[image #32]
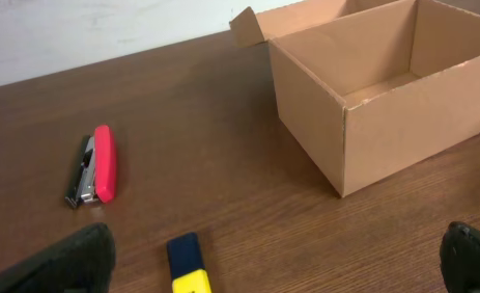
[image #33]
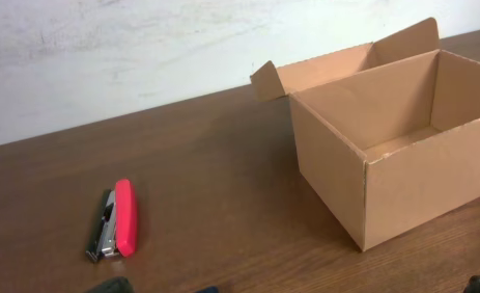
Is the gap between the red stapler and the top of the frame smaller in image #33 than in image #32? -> No.
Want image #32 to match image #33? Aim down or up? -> Up.
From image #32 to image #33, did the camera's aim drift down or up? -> Up.
